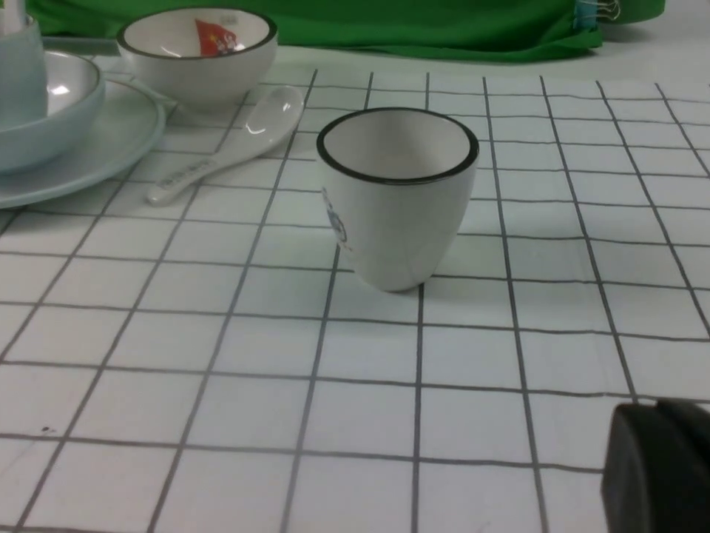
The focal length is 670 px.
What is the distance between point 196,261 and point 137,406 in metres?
0.101

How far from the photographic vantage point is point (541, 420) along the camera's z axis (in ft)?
0.906

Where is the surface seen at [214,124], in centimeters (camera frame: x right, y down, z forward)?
(-10.1, -10.3, 50.0)

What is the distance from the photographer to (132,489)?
0.259 m

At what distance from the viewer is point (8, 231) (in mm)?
399

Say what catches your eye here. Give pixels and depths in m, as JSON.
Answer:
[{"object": "bowl", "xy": [13, 141], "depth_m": 0.392}]

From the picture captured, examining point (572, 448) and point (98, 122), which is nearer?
point (572, 448)

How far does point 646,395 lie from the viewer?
0.285 metres

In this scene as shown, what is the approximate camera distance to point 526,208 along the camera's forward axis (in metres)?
0.407

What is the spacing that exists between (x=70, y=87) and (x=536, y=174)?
312 mm

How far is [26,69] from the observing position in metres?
0.402

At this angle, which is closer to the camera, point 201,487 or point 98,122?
point 201,487

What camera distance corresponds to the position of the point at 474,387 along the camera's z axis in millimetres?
292

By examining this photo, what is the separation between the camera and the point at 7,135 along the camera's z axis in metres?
0.387

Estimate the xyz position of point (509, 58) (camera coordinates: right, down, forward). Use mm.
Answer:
(138, -187, 598)

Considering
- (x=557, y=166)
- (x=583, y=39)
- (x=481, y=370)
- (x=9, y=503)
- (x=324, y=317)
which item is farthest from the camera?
(x=583, y=39)

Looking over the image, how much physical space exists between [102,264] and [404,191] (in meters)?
0.179

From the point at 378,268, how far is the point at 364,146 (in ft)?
0.206
